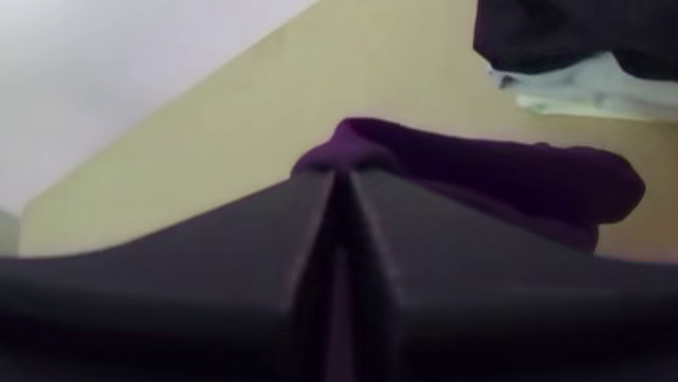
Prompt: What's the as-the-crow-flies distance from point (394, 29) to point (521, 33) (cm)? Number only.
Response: 19.1

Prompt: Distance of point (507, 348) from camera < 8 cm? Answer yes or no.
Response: yes

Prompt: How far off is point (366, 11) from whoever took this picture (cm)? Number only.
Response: 49.5

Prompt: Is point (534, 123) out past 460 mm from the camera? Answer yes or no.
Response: no

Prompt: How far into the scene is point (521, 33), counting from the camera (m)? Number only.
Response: 0.295

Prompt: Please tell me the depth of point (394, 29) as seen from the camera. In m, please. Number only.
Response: 0.471

